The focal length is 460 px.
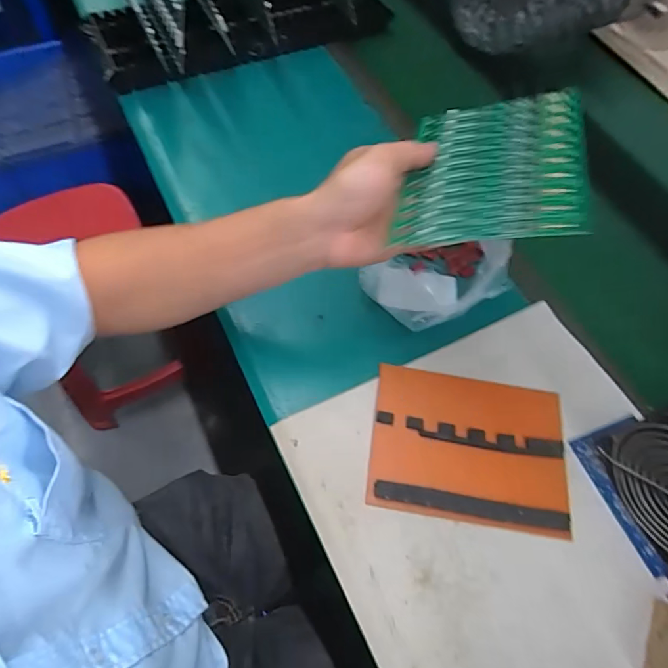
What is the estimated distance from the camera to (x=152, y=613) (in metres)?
0.351

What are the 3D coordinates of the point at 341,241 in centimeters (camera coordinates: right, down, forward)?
(0.5, -6.8, 34.3)

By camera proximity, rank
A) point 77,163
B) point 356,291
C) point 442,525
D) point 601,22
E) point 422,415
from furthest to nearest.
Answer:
point 77,163 → point 601,22 → point 356,291 → point 422,415 → point 442,525

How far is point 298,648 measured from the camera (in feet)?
1.645

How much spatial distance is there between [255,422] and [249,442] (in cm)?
5.8

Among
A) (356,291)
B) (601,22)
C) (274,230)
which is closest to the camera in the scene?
(274,230)

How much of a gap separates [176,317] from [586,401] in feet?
1.258

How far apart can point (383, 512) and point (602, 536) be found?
0.185 meters

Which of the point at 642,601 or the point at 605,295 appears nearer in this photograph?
the point at 642,601

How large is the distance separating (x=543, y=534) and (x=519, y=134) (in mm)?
318

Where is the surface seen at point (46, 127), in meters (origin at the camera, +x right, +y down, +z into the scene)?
(-0.693, -0.496, 1.112)

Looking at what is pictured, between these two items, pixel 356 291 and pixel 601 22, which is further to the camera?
pixel 601 22

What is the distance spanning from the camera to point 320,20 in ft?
2.341

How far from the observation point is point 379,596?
0.354 meters

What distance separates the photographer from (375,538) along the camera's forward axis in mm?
372

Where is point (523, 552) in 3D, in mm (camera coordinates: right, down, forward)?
(155, 179, 378)

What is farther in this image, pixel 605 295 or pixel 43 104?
pixel 43 104

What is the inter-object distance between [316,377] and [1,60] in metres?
1.374

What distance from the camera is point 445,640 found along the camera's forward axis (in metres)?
0.344

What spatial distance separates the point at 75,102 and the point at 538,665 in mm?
1385

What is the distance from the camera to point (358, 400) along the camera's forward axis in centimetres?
42.6

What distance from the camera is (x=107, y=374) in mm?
1191

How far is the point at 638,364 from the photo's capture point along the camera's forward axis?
50.1 cm
